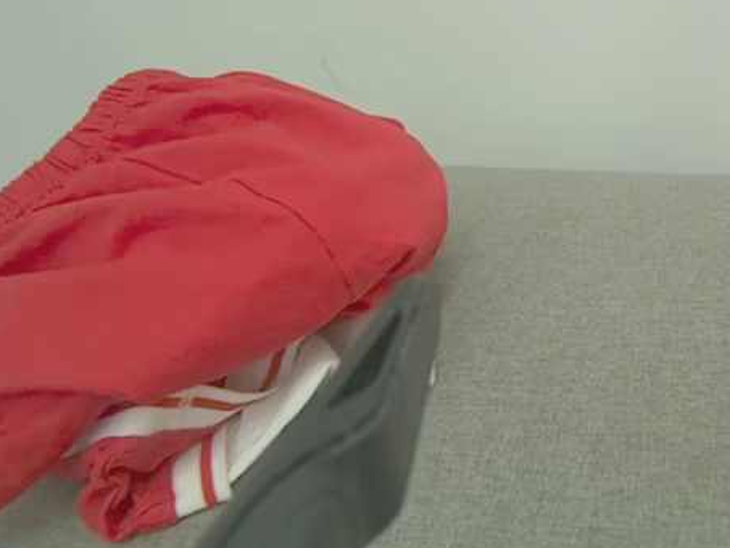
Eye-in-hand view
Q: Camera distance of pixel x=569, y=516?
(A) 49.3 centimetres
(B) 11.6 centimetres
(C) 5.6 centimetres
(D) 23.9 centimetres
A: (D)
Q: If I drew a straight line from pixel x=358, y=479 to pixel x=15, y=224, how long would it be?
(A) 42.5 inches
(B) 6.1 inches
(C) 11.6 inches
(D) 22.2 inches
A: (C)
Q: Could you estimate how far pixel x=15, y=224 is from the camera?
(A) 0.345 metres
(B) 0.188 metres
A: (A)
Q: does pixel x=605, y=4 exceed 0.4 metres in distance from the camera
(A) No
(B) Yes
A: (B)
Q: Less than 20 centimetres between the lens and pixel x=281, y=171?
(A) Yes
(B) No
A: (B)
